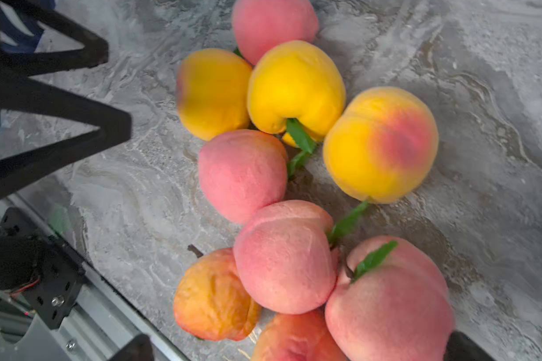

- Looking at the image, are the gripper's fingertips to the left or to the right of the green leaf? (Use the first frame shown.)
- Left.
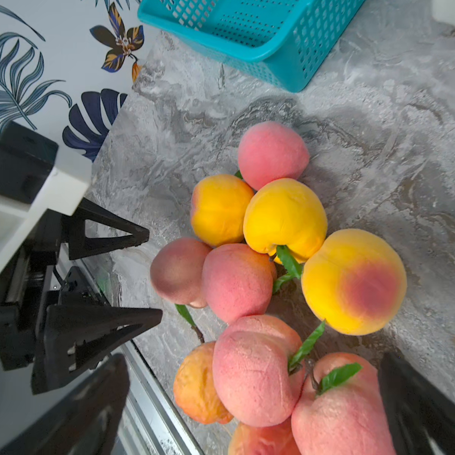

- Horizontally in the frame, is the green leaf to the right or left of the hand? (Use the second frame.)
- Right.
